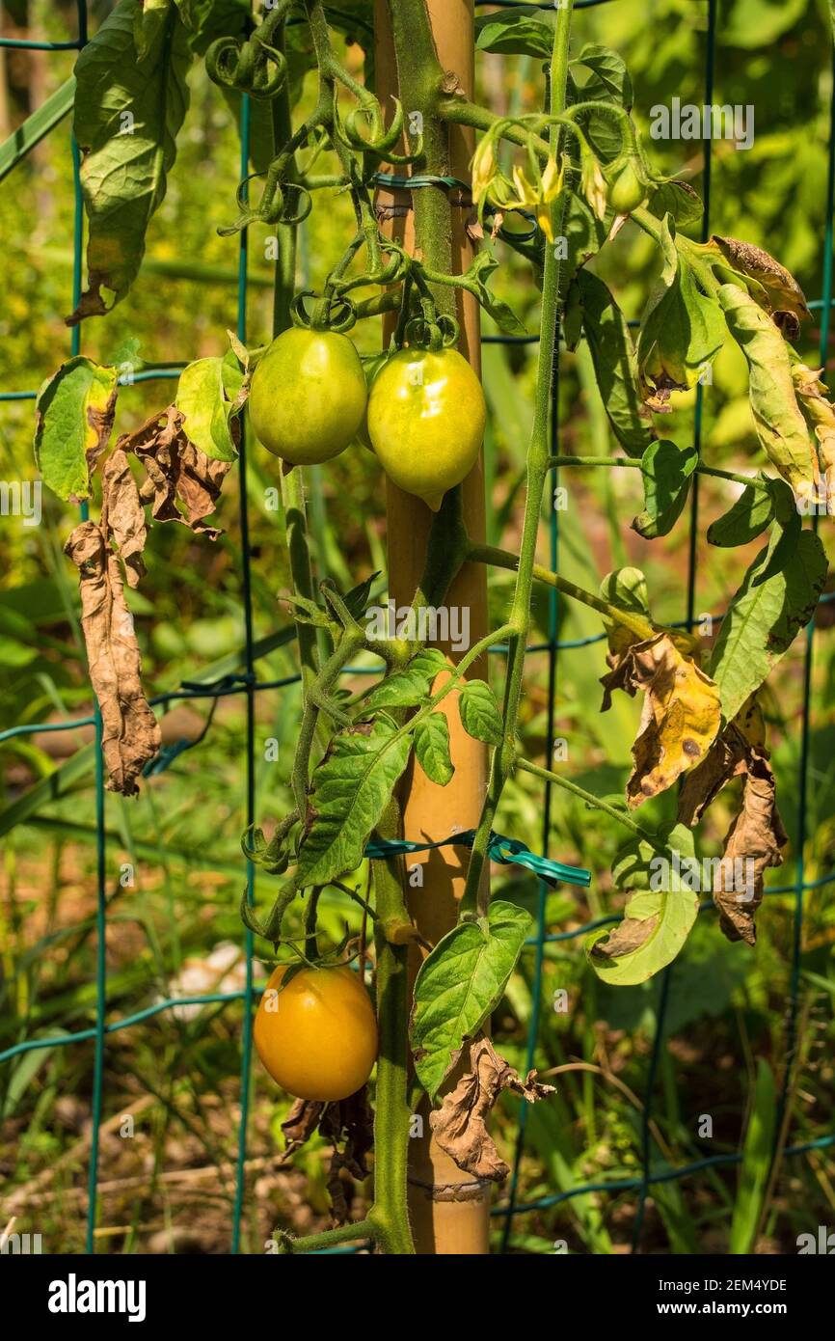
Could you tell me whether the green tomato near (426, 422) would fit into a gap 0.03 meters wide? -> No.
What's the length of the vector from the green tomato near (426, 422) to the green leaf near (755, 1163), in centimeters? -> Roughly 48.2 centimeters.
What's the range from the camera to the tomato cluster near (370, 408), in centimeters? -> 78.8 centimeters.
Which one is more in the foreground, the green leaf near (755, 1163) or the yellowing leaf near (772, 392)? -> The yellowing leaf is closer.
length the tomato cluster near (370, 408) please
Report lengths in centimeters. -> It's about 8.4 centimeters long.
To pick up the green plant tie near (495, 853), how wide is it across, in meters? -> That'd be about 0.009 meters.
